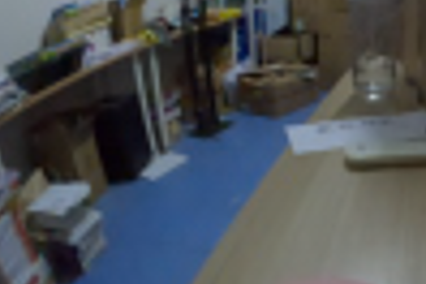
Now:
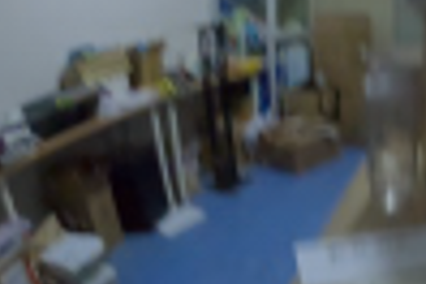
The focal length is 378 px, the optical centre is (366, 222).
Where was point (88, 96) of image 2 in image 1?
[71, 48]
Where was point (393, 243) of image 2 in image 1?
[378, 120]
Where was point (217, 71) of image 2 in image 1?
[196, 18]
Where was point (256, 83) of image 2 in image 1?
[234, 32]
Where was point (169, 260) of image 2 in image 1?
[155, 202]
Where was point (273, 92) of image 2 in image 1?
[251, 40]
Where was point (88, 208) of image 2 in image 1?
[73, 159]
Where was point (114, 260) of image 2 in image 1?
[100, 206]
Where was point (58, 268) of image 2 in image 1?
[45, 217]
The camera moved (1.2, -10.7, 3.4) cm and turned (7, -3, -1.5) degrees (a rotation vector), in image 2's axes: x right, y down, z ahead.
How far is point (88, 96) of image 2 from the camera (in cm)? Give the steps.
In image 1: (71, 48)
Lens distortion: too large to triangulate
Estimated depth ≈ 138.9 cm
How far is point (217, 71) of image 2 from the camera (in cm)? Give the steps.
In image 1: (196, 18)
Lens distortion: too large to triangulate
Estimated depth ≈ 231.3 cm
